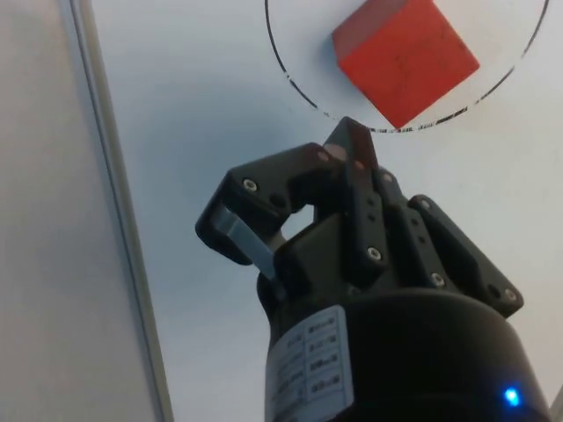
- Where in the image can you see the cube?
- (x=404, y=58)
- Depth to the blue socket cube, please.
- I don't see any blue socket cube in this image.
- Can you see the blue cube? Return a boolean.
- False
